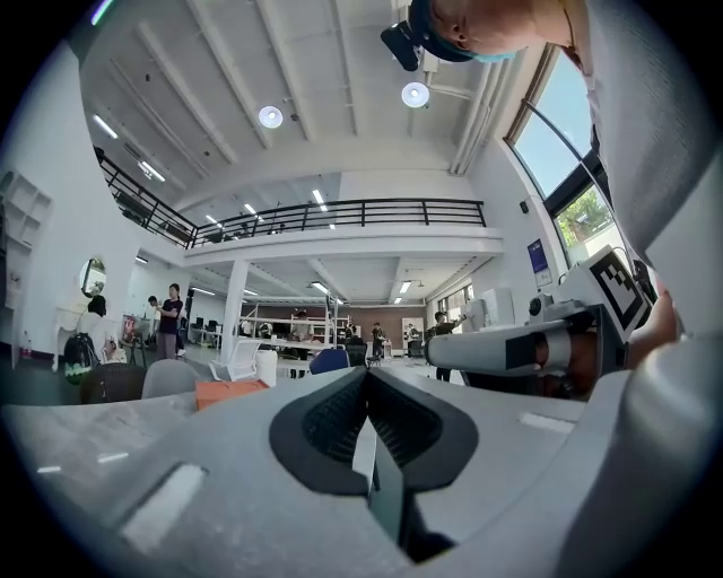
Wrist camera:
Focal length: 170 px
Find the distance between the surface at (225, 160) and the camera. 13.2 feet
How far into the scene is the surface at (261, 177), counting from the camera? 12.9 feet
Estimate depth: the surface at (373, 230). 9.6 feet
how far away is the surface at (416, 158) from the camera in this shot 12.2 feet
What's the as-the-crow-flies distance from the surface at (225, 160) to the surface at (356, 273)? 19.4 feet
